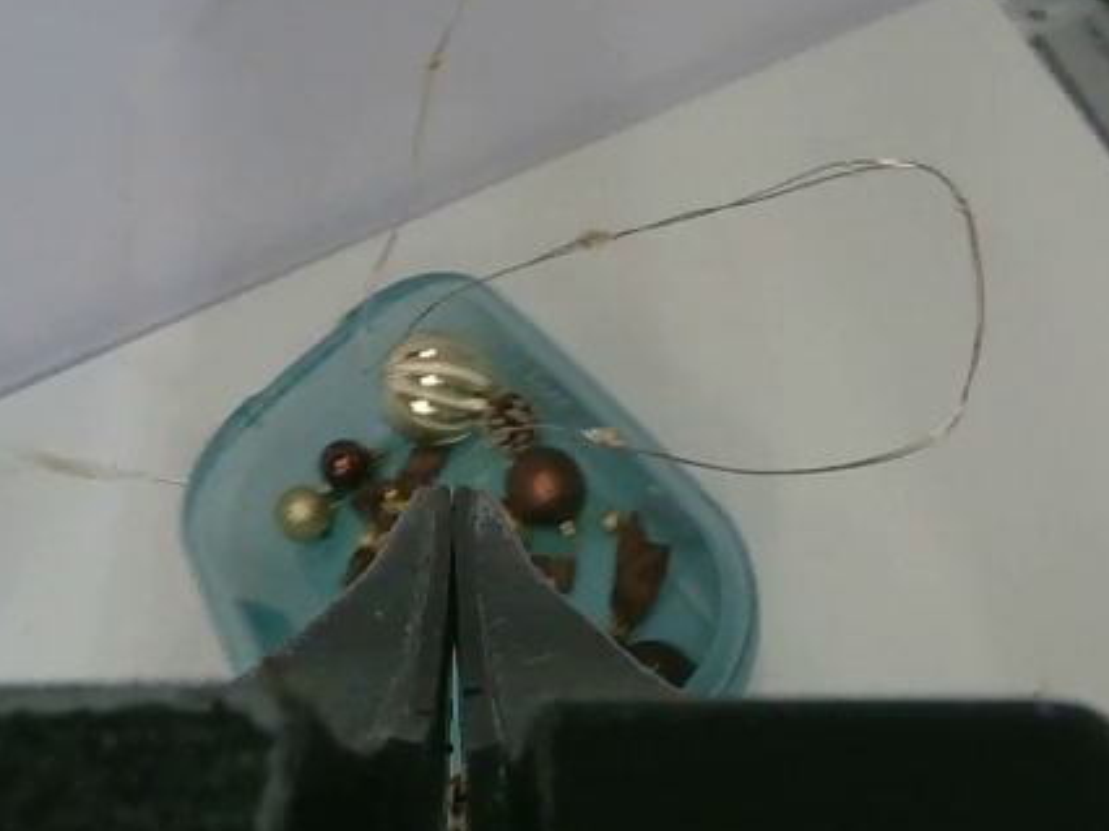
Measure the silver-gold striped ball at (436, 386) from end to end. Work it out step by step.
True span ≈ 7.1 cm
Opposite edges: (383, 386), (495, 386)
Span in pixels = 495 - 383 = 112 px
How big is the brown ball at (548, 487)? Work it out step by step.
True span ≈ 4.7 cm
Opposite edges: (506, 487), (584, 487)
Span in pixels = 584 - 506 = 78 px
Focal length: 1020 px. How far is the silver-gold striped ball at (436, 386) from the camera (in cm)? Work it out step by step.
Distance from the camera = focal length × true span / span in pixels = 1020 × 7.1 / 112 = 64.7 cm
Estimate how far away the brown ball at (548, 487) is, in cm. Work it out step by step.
Distance from the camera = focal length × true span / span in pixels = 1020 × 4.7 / 78 = 61.5 cm
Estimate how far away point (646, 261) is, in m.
0.703
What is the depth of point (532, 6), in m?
0.724
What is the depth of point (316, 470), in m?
0.706
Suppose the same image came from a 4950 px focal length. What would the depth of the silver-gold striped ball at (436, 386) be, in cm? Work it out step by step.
Distance from the camera = focal length × true span / span in pixels = 4950 × 7.1 / 112 = 313.8 cm
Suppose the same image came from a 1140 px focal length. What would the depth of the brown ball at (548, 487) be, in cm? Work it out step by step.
Distance from the camera = focal length × true span / span in pixels = 1140 × 4.7 / 78 = 68.7 cm
